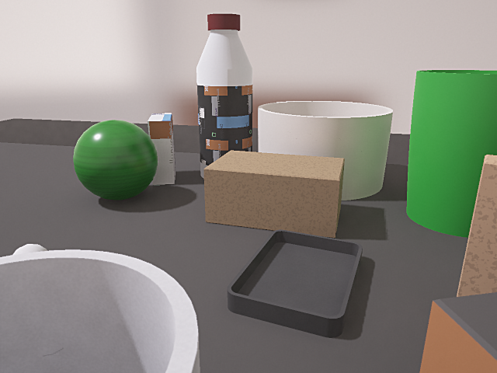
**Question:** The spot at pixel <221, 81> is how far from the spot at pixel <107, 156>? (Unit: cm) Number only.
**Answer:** 12.2

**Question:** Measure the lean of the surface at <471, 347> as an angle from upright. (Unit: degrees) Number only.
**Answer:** 0

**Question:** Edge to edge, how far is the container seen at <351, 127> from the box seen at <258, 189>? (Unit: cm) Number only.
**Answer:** 1.2

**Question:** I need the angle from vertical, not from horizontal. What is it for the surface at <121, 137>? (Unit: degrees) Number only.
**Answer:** 43

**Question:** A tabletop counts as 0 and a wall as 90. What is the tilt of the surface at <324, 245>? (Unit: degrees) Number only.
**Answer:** 89

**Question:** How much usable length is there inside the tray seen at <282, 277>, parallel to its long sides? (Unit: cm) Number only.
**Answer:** 7.4

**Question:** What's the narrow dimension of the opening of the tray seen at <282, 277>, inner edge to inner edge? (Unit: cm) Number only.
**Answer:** 5.2

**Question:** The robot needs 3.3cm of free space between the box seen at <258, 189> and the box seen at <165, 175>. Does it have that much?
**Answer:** Yes

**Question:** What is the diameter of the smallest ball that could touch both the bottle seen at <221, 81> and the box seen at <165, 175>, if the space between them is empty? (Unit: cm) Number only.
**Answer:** 2.6

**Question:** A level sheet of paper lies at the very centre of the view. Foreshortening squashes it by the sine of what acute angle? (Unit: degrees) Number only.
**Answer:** 19

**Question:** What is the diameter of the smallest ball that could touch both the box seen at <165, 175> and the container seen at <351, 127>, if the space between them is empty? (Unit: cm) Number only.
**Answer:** 8.0

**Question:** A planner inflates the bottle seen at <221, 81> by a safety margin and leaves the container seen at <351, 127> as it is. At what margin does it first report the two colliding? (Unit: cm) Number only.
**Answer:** 0.7

